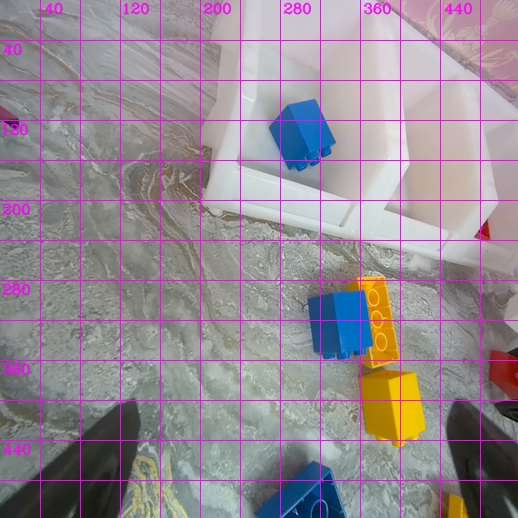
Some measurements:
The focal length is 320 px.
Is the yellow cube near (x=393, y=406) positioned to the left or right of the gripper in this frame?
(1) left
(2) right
(2) right
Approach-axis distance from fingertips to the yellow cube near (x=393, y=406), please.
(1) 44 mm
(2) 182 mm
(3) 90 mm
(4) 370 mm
(3) 90 mm
